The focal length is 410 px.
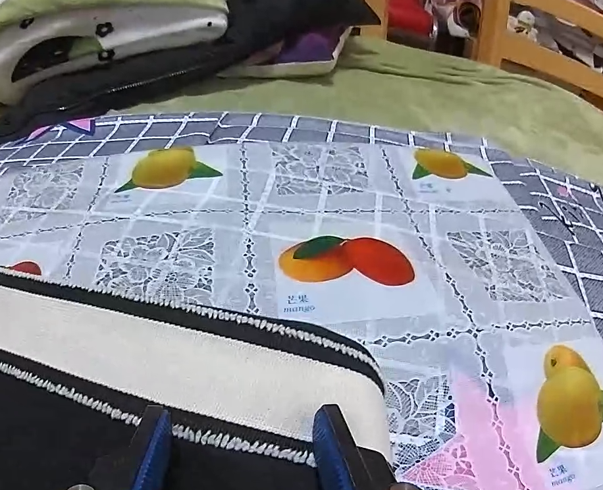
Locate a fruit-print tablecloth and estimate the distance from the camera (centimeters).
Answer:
(435, 275), 24.8 centimeters

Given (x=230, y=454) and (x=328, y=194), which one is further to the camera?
(x=328, y=194)

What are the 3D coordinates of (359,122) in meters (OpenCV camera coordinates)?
(0.068, -0.141, 0.451)

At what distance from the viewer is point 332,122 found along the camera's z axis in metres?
0.437

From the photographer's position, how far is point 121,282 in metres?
0.229

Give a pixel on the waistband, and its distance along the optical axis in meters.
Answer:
[170,352], 0.119 meters

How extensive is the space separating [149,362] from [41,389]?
4.6cm

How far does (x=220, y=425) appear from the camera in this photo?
0.106 m

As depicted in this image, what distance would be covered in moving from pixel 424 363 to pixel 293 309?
0.250 ft

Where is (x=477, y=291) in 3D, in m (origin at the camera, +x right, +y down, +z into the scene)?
(0.113, 0.025, 0.242)

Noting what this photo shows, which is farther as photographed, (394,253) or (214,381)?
(394,253)

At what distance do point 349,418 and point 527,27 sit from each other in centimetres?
177.8

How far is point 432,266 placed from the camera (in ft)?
0.838

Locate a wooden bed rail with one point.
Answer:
(565,18)

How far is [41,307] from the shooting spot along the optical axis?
133mm

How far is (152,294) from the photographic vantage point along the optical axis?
22.3cm

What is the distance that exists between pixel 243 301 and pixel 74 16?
1.603 feet

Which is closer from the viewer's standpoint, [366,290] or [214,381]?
[214,381]

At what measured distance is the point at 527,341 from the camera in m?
0.213

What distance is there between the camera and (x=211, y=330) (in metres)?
0.123
